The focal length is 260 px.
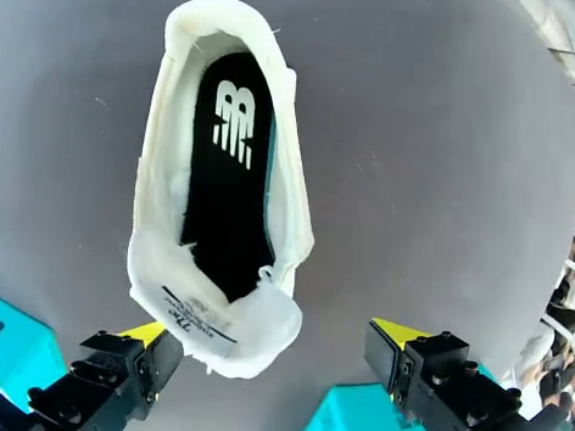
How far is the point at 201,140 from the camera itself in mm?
160

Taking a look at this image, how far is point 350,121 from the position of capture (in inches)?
8.24

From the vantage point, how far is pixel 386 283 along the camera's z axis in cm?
25.6

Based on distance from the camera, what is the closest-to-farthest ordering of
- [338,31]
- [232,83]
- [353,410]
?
[232,83] → [338,31] → [353,410]

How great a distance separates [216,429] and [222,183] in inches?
15.53

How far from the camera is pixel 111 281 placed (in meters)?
0.22

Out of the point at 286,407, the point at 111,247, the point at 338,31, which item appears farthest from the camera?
the point at 286,407

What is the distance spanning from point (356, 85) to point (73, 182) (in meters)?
0.28

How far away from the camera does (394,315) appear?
0.887ft

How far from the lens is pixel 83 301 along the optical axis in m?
0.22

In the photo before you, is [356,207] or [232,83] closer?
[232,83]

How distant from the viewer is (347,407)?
25.7 cm

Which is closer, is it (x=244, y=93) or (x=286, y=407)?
(x=244, y=93)

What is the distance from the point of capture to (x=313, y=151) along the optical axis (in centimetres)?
21.2

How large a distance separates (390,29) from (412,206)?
0.18 meters

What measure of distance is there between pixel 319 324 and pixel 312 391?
0.12 meters

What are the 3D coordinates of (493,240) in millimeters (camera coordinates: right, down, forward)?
(283, 31, 268)

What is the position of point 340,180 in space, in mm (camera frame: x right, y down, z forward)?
(46, -30, 222)

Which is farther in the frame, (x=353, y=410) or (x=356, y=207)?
(x=353, y=410)

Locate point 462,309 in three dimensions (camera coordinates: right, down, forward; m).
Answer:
(0.253, 0.132, 0.290)

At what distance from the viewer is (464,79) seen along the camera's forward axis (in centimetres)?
20.9

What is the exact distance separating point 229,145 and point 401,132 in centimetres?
15.8

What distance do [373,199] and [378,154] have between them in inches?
1.65
